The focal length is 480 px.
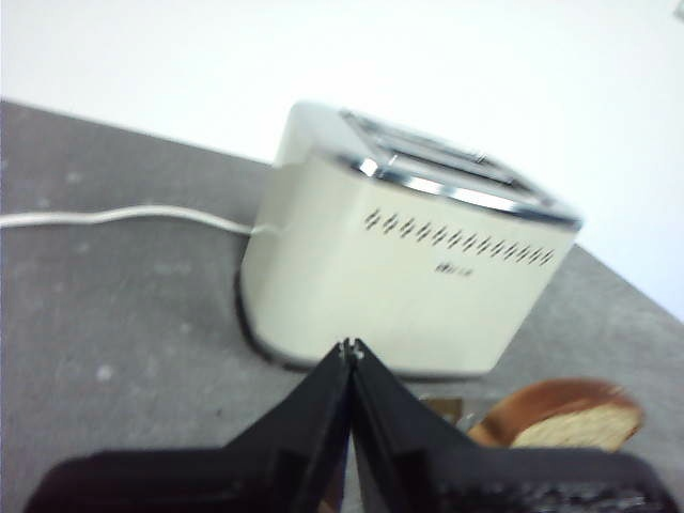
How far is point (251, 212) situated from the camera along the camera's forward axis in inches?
24.47

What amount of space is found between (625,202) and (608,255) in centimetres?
12.2

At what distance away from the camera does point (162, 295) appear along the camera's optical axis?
414 mm

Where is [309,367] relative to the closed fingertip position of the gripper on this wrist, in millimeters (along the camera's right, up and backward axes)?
(-33, -58, -261)

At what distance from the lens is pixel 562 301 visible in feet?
2.461

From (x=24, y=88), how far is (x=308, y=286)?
573 mm

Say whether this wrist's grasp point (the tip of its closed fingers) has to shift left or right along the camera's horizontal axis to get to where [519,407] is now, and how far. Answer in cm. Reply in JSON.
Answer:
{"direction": "right", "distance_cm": 8.2}

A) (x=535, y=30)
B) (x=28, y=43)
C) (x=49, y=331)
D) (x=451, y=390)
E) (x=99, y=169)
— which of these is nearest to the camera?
(x=49, y=331)

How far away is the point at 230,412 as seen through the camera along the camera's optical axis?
332 mm

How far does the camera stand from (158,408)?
314 millimetres

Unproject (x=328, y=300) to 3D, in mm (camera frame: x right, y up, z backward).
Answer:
(-15, -31, -349)

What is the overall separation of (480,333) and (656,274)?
0.899 meters

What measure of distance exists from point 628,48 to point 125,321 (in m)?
0.922

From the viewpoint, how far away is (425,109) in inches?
33.11

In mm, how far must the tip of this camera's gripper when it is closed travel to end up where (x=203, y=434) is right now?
224

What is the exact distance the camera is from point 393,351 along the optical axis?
0.390 meters

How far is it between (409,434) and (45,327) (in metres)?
0.338

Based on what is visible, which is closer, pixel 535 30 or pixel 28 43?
pixel 28 43

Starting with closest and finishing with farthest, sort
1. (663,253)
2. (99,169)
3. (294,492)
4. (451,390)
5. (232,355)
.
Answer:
(294,492), (232,355), (451,390), (99,169), (663,253)

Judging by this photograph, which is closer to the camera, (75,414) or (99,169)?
(75,414)

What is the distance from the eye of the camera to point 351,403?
115 millimetres

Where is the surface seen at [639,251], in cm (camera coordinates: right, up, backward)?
(66.7, 1.3, -112.4)

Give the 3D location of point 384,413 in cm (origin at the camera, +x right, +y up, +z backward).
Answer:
(0.6, -2.9, -9.0)

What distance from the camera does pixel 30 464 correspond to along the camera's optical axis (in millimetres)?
255

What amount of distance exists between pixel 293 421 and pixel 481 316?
0.337 metres

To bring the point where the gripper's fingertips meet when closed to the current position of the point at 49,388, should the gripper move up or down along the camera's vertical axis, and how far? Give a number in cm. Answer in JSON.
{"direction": "down", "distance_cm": 5.1}

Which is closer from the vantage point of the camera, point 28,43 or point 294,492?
point 294,492
